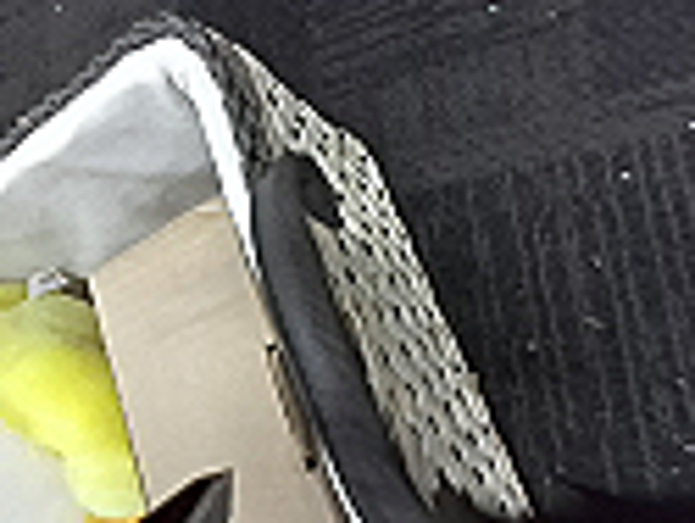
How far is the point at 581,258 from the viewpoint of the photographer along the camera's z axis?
0.282 m

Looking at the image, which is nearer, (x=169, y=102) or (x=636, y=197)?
(x=169, y=102)

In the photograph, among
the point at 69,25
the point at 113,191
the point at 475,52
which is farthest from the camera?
the point at 69,25

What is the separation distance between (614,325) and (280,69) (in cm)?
27.5

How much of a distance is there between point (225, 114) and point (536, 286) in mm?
204

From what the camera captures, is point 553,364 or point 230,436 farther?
point 553,364

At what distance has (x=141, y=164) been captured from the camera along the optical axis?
23.4cm

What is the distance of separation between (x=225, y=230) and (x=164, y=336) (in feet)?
0.164

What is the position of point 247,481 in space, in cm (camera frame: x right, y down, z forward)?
(-3.6, 7.8, 16.8)

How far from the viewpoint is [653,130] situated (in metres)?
0.275

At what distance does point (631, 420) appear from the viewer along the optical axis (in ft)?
0.878

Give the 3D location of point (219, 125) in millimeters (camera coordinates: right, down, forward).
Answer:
(-45, -48, 167)

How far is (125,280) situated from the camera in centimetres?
19.9

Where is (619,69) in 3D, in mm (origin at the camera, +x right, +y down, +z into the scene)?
(150, -106, 283)

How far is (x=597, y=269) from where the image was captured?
0.914 feet

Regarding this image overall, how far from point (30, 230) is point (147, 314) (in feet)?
0.358

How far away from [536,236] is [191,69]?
0.688 ft

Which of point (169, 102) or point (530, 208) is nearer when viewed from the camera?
point (169, 102)

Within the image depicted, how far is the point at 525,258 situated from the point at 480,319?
0.044 m

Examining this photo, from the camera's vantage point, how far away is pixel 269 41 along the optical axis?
36.3 cm

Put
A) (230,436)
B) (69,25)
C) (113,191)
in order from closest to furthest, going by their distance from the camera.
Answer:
(230,436) → (113,191) → (69,25)

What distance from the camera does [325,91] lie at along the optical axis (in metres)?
0.344

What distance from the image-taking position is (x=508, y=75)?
11.92 inches
